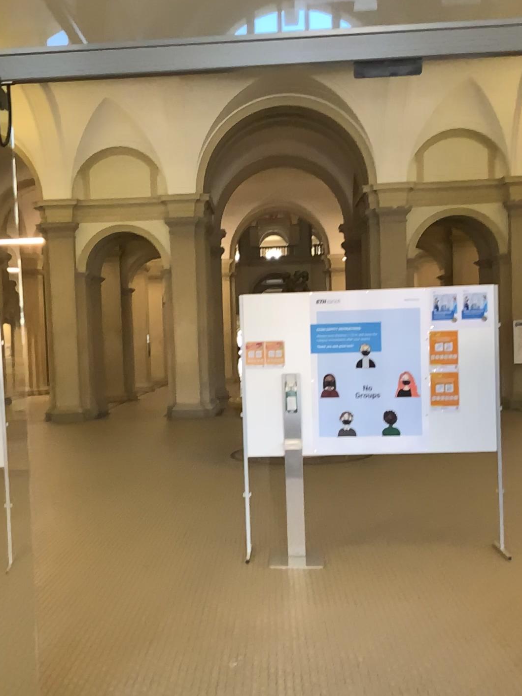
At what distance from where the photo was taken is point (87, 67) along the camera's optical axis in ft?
7.75

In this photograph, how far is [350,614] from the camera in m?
4.43

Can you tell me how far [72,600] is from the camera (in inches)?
185

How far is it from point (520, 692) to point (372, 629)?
0.94 metres

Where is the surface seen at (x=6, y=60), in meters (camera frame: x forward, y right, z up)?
(2.42, -0.79, 0.89)

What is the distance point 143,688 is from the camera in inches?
138

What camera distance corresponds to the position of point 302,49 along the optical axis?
2400mm

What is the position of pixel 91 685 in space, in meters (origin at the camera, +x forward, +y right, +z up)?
(3.54, -0.78, -1.55)

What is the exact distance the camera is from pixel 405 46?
241 cm

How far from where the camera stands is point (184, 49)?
93.6 inches

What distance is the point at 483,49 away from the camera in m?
2.42

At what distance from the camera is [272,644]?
158 inches

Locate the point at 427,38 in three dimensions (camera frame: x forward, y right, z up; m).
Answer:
(2.43, 0.50, 0.93)
